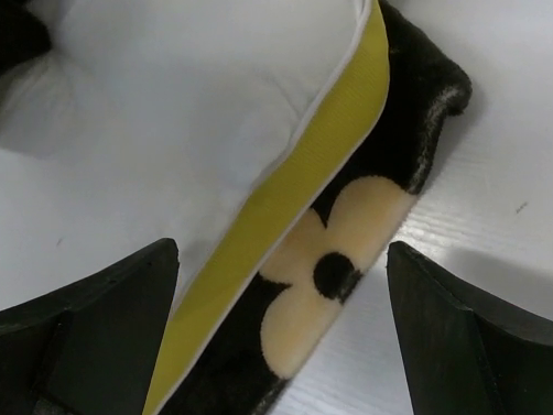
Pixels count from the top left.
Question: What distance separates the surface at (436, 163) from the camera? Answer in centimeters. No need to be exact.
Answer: 20 cm

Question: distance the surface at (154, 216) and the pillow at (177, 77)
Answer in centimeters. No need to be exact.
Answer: 5 cm

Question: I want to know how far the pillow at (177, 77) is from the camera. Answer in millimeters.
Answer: 160 mm

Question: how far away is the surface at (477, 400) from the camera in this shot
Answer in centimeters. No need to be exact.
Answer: 7 cm

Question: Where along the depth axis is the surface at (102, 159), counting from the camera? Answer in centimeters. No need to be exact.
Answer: 17 cm

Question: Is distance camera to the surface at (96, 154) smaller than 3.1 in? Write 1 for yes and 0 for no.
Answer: 0

